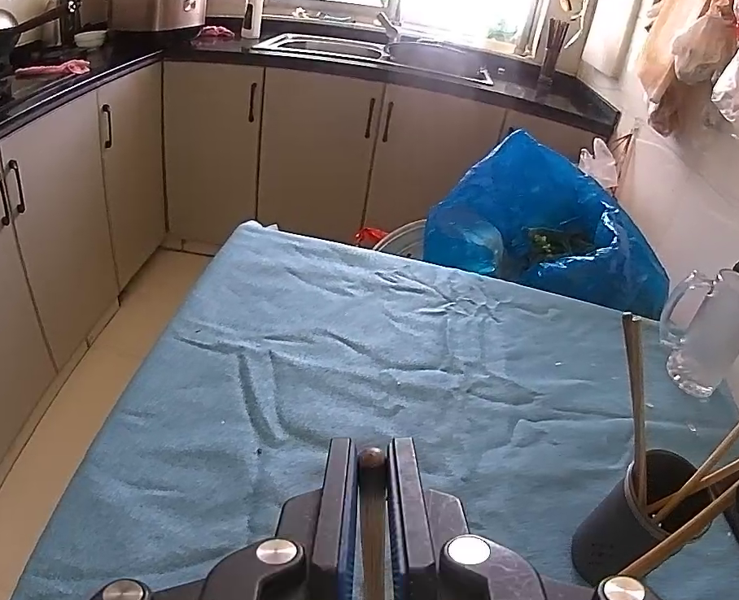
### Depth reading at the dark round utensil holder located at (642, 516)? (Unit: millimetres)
276 millimetres

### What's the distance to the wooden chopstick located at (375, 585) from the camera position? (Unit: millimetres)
117 millimetres

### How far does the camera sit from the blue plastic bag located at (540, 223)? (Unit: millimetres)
881 millimetres

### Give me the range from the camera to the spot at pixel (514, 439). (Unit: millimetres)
442 millimetres

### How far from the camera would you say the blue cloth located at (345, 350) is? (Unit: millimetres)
503 millimetres

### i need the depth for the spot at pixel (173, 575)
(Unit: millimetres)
289 millimetres

